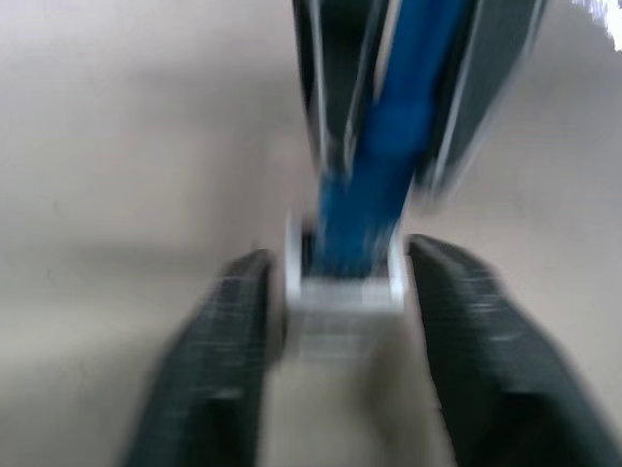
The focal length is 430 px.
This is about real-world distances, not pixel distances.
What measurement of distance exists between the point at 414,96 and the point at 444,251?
0.040 meters

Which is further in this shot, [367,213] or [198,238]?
[198,238]

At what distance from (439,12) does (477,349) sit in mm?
49

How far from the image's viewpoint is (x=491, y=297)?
0.239 feet

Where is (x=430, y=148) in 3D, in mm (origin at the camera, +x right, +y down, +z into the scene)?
(18, -13, 66)

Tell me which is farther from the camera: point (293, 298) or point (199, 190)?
point (199, 190)

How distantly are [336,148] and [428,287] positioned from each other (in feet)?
0.131

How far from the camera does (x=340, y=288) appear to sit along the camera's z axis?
8.7 centimetres

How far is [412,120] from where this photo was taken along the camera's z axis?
6.3cm

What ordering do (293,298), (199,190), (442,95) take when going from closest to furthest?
(442,95) → (293,298) → (199,190)

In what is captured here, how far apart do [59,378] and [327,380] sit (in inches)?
2.25

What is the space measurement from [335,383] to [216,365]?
0.041 metres

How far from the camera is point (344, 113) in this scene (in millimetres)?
61

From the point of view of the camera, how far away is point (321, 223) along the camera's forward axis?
3.16 inches

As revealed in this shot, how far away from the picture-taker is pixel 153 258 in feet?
0.347

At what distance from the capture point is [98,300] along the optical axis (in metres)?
0.098

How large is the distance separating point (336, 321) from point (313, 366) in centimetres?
1.7

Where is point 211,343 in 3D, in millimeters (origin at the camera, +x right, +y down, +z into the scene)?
(-16, 17, 66)

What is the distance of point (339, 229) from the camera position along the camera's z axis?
0.079 m

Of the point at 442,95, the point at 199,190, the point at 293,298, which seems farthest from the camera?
the point at 199,190

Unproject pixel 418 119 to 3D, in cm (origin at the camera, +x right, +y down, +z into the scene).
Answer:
(1.6, -1.7, 6.2)

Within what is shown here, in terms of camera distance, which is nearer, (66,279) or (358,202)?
(358,202)

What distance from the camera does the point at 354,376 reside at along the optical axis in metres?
0.097
